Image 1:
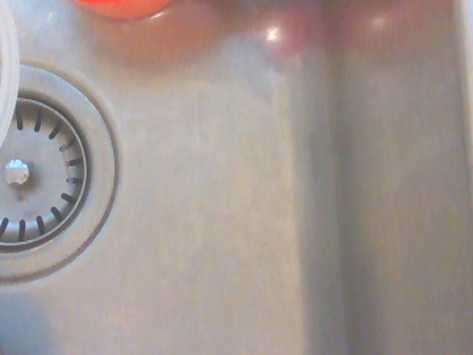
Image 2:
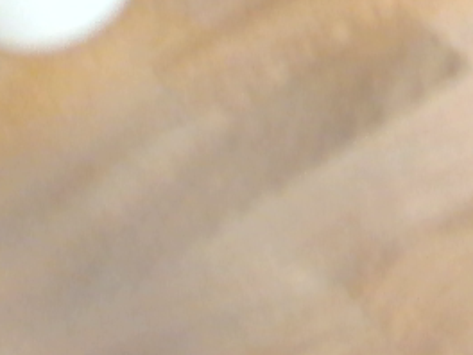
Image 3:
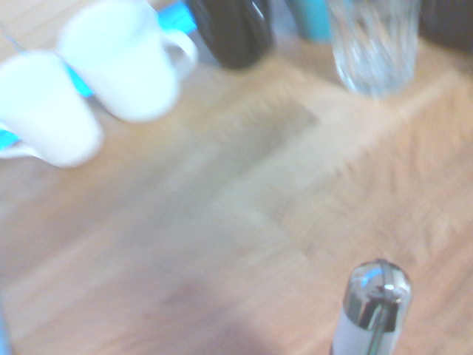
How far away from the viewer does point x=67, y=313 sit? ~34.8 centimetres
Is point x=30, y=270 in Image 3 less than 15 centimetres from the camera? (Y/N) N
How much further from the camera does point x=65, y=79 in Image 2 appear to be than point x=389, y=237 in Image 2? ~8.2 centimetres
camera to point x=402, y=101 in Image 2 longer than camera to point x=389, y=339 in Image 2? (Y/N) Y
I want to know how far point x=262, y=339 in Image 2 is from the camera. ~35.5 centimetres
